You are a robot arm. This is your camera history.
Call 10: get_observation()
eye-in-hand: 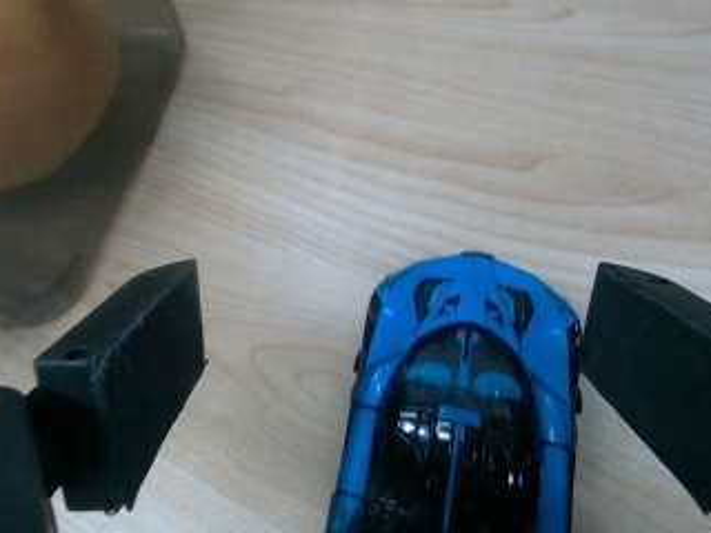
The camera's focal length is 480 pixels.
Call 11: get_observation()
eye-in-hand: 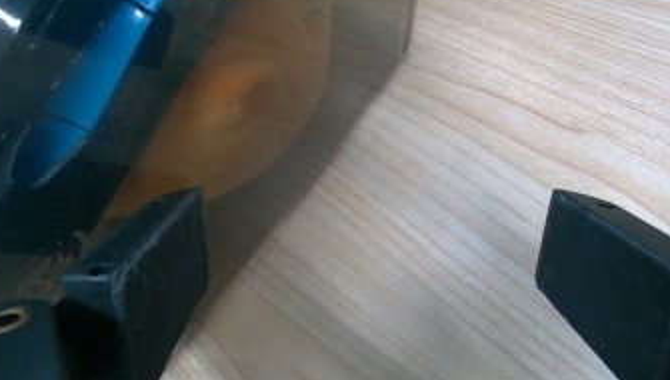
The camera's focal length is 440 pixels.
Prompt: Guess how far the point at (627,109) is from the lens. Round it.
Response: 16 centimetres

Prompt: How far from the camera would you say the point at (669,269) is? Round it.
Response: 7 centimetres

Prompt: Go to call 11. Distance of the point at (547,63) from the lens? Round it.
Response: 18 centimetres

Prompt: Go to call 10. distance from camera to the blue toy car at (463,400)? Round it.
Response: 14 centimetres

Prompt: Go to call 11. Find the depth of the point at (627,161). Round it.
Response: 15 centimetres

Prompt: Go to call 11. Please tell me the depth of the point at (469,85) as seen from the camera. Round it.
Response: 18 centimetres

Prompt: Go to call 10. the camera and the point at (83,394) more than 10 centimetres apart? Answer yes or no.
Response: No

